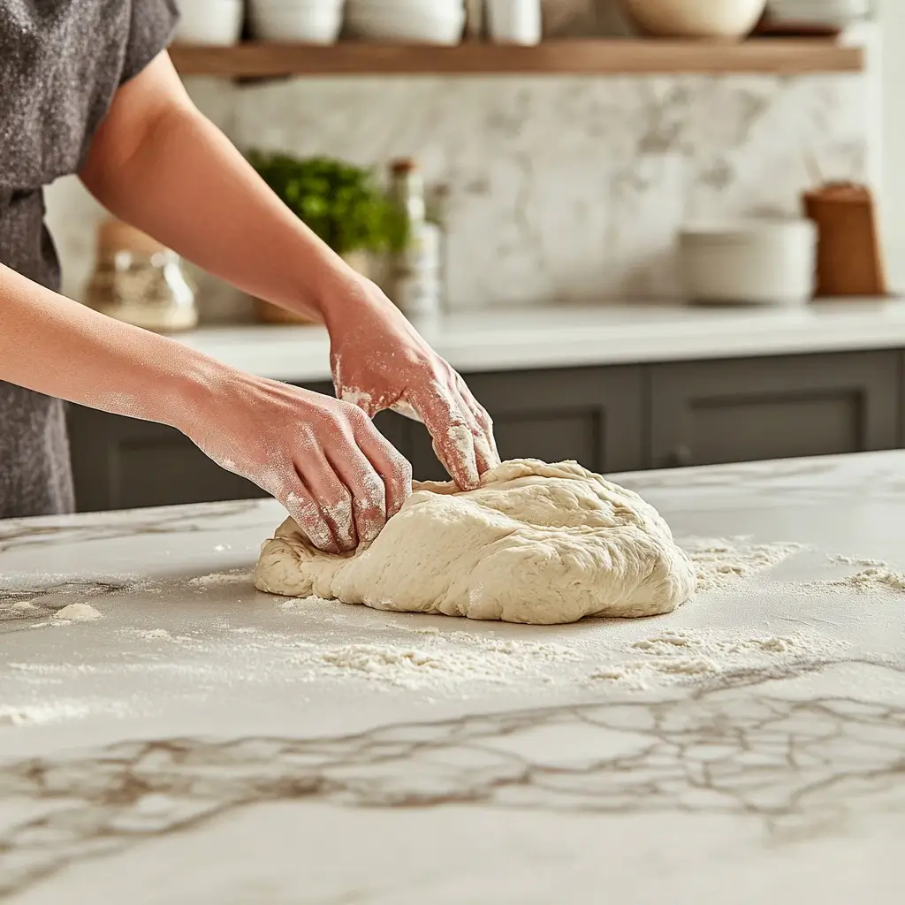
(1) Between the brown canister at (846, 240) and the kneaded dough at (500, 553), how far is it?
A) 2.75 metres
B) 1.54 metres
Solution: B
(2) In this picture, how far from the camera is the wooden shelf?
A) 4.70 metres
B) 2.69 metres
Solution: B
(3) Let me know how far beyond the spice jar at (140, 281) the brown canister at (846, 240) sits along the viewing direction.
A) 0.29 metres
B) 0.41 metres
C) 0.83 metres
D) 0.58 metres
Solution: B
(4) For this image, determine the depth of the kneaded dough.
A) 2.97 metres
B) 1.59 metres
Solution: B
